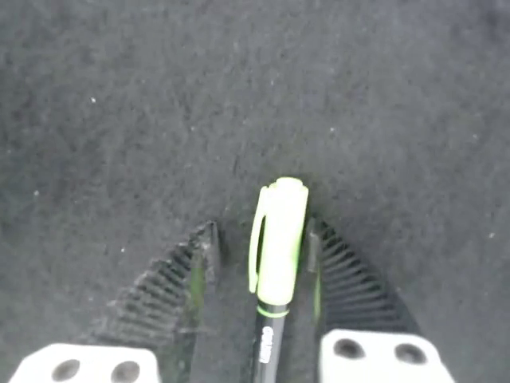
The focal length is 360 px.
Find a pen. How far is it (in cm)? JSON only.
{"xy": [282, 199], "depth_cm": 11.6}
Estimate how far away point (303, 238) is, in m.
0.127
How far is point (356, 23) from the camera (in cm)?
10.4
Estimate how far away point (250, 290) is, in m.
0.131
